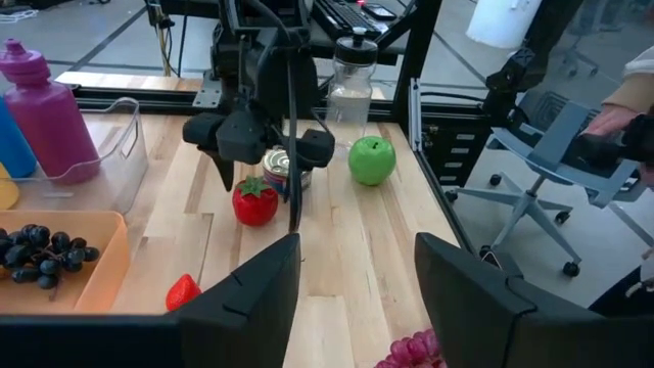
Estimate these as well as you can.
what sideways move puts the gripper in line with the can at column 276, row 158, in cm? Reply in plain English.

Compared with the fingertips, the can at column 276, row 158 sits off to the side by 9.8 cm to the left.

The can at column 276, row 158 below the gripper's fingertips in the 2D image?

No.

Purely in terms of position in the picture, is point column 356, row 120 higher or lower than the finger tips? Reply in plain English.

Point column 356, row 120 is higher in the picture.

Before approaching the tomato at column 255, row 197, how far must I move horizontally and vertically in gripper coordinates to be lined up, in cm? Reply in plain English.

To line the gripper up with the tomato at column 255, row 197 in its own frame, it should move 11.0 cm to the left and 10.9 cm down.

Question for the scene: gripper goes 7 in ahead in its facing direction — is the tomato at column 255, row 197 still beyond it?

yes

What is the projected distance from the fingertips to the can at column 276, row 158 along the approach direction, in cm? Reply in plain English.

The axial distance from the jaws to the can at column 276, row 158 is 42.4 cm.

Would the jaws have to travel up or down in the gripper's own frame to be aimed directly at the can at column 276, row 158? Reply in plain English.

In the gripper frame, the vertical direction toward the can at column 276, row 158 is down.

